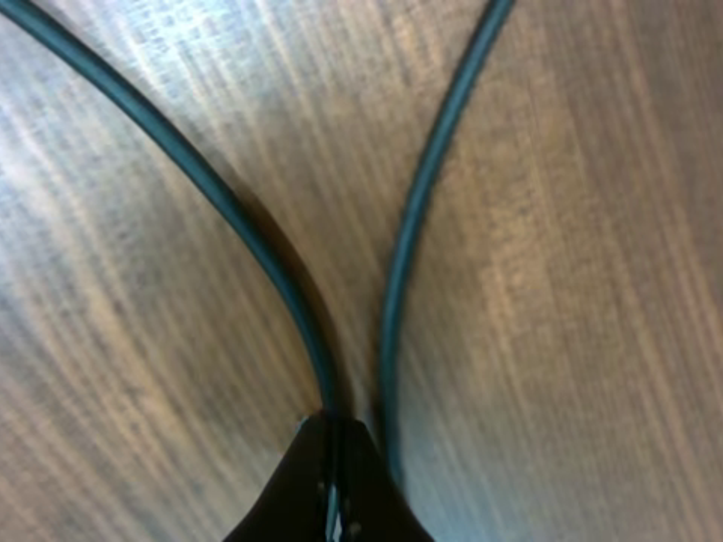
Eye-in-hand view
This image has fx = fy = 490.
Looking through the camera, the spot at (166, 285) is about 3.4 inches away.
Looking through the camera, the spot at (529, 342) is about 4.1 inches away.
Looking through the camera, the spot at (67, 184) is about 3.1 inches away.
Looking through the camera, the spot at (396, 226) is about 3.6 inches away.
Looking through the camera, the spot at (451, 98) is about 3.4 inches away.
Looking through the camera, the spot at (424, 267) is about 3.7 inches away.
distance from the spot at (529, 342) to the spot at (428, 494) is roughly 1.6 inches
